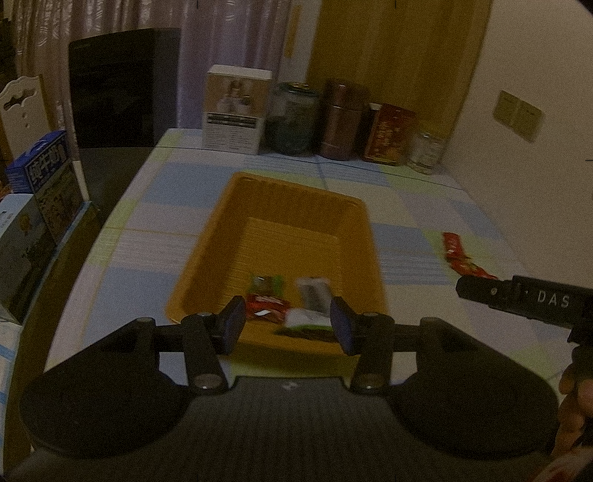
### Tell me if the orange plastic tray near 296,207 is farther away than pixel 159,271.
yes

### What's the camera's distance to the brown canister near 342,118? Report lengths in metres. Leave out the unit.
0.608

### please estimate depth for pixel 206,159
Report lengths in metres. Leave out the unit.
0.559

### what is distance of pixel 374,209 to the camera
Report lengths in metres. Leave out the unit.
0.528

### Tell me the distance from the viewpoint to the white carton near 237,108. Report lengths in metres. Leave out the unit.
0.536

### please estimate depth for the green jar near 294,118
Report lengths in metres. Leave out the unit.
0.590

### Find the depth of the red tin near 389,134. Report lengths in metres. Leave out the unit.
0.645

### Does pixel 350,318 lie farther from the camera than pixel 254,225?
no

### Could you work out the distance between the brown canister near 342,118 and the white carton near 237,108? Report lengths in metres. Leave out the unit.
0.247

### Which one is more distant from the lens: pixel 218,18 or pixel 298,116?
pixel 218,18

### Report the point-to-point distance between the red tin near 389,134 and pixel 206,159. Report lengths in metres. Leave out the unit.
0.453

